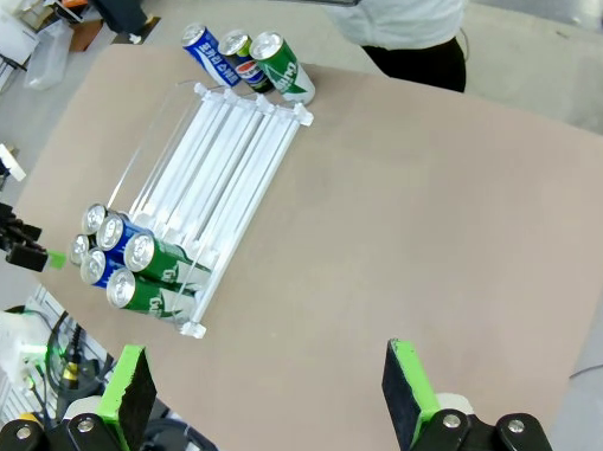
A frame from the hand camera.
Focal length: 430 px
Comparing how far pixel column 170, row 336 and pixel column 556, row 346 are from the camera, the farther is pixel column 170, row 336.
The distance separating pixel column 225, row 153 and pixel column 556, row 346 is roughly 56.3cm.
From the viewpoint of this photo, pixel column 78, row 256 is 59.6cm away.
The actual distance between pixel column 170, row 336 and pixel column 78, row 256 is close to 18.9cm.
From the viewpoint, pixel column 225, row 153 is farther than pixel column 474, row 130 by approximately 14.7cm.
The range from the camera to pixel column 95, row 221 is 60.2cm.
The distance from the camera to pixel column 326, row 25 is 189.8cm.
